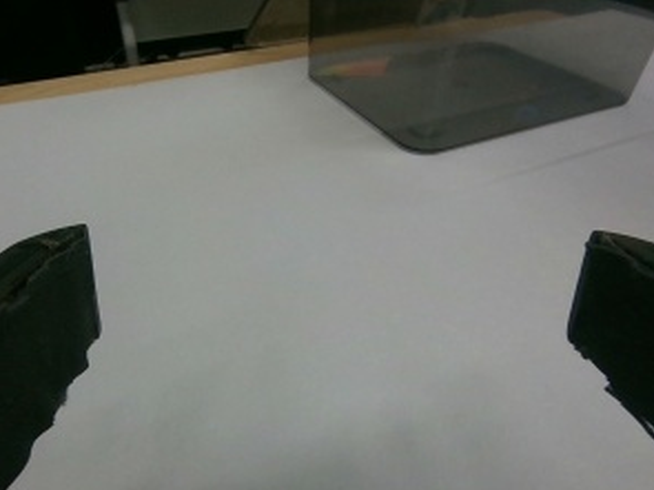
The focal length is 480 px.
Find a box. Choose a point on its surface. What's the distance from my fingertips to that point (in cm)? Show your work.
Where the fingertips would meet: pixel (329, 260), depth ≈ 11.4 cm
Box: pixel (468, 52), depth ≈ 28.0 cm
Forward = object depth − fingertip depth = 28.0 − 11.4 = 16.6 cm
Right of the fingertips ≈ 9.6 cm
Down from the fingertips ≈ -11.1 cm
Distance = √(forward² + right² + down²) = √(16.6² + 9.6² + (-11.1)²) = 22.2 cm
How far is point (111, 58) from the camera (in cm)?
164.1
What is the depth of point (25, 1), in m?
1.42
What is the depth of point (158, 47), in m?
1.69
